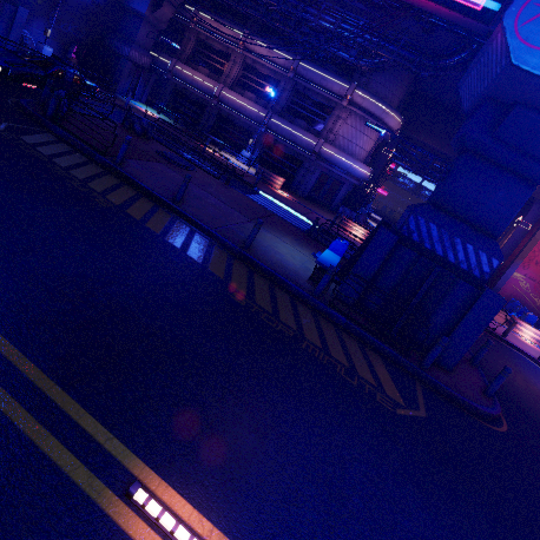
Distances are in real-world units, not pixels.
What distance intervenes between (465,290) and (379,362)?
3610mm

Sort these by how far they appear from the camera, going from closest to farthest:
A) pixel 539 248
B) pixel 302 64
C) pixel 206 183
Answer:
1. pixel 206 183
2. pixel 302 64
3. pixel 539 248

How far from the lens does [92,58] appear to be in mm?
28382

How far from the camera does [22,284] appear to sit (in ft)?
18.9

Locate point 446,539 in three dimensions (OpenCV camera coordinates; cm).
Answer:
(257, 390, 617)

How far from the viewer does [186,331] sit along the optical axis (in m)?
7.03

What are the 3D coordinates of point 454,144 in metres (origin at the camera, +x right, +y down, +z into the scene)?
(6.36, -4.40, 12.96)

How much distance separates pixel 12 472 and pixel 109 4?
34.6 metres

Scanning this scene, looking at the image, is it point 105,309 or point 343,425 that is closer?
point 105,309

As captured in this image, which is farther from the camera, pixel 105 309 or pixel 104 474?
pixel 105 309

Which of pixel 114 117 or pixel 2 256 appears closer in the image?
pixel 2 256

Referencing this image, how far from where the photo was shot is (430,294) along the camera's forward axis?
1179 cm

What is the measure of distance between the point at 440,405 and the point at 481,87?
8.87m

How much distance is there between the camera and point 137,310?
266 inches

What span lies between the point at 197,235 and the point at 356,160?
70.6 feet

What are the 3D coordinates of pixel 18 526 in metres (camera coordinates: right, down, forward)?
(-2.17, 2.17, 3.40)

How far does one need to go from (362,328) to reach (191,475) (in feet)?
25.2

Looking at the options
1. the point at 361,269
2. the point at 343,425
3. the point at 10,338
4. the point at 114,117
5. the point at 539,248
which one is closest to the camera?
the point at 10,338

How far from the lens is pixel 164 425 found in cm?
508

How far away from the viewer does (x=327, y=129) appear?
29.0 metres

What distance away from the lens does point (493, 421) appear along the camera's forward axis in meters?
11.1

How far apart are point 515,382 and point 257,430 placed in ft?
45.7

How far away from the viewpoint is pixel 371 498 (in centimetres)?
605
